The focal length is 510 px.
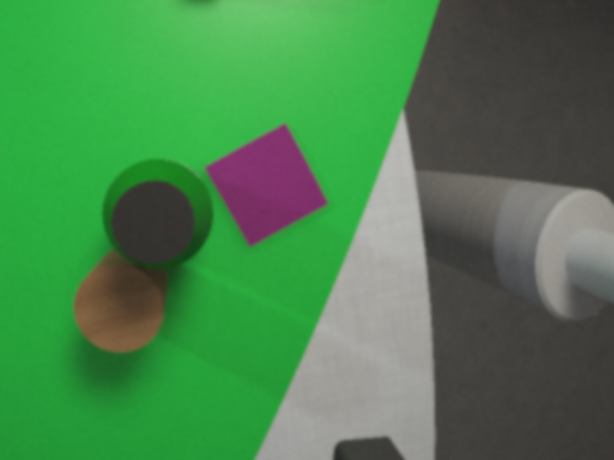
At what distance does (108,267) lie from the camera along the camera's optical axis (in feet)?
0.698

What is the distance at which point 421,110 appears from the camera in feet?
4.159

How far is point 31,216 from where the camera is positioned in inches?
9.86

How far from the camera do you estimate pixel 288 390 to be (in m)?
0.299

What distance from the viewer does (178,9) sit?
0.256m

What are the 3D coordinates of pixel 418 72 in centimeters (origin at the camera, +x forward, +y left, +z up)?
(125.4, -29.3, 40.4)

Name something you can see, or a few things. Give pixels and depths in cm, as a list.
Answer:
- tile [267,185]: 27.7 cm
- bottle [158,214]: 17.5 cm
- cylinder [120,303]: 21.6 cm

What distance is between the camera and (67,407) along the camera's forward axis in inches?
10.55

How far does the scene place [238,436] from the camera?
29.5 cm

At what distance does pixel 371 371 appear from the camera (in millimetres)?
310

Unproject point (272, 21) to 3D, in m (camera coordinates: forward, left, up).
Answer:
(0.268, 0.014, 0.117)
